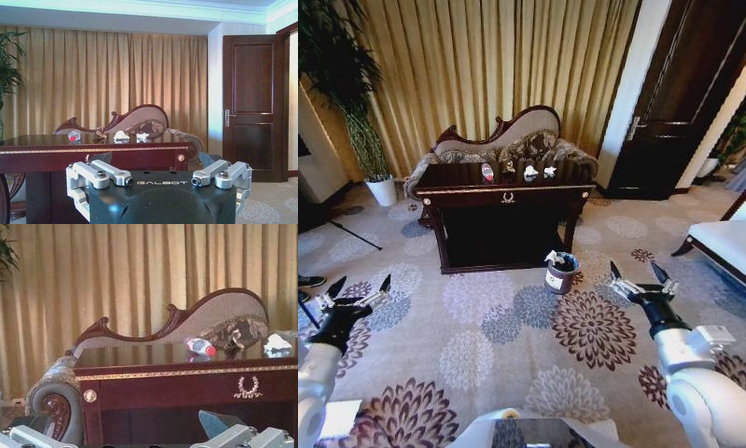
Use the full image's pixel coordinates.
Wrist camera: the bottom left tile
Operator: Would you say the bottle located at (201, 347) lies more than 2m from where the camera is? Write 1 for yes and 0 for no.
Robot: 0
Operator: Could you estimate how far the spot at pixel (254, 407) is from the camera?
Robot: 157.4cm
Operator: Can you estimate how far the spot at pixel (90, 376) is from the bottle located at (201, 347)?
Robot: 41.8cm
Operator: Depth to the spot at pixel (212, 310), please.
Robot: 273.4cm
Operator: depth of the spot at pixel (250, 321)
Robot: 254.1cm
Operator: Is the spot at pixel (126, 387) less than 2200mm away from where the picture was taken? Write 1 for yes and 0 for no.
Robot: 1
